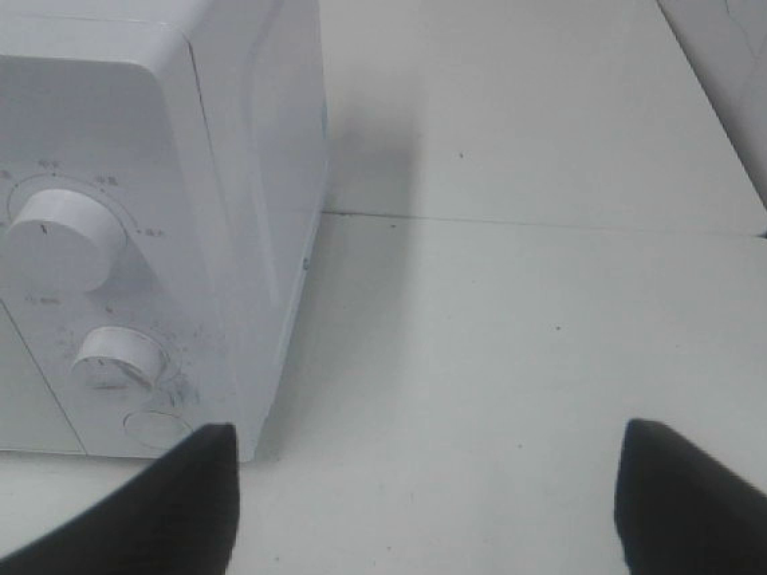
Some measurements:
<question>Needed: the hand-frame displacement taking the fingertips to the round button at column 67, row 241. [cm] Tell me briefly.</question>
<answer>Estimate: 12.7cm to the left, 0.4cm up and 13.5cm forward.</answer>
